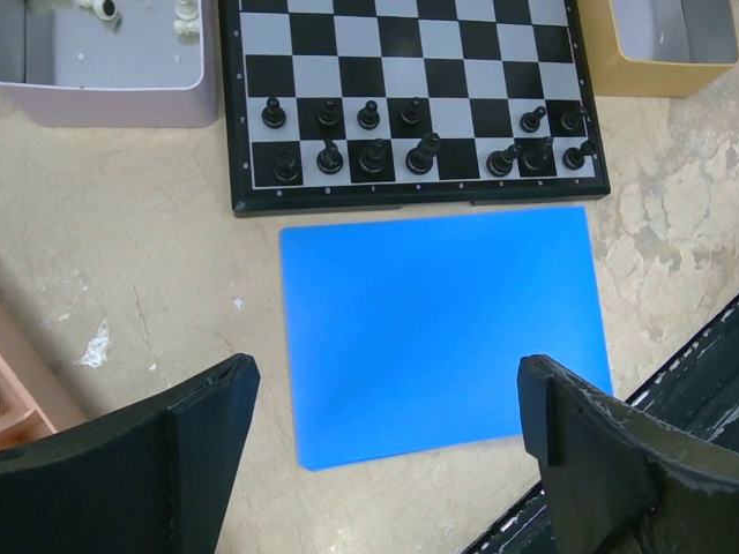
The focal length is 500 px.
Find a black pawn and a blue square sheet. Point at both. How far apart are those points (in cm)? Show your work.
Black pawn: at (420, 156), depth ≈ 34.5 cm
Blue square sheet: at (427, 299), depth ≈ 34.8 cm
Offset in the image plane ≈ 10.0 cm
Depth offset = 34.8 - 34.5 = 0.3 cm
Total distance = √(offset in the image plane² + depth offset²) = √(10.0² + 0.3²) = 10.0 cm
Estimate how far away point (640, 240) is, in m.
0.406
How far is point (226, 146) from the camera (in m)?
0.338
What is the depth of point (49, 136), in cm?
31.2
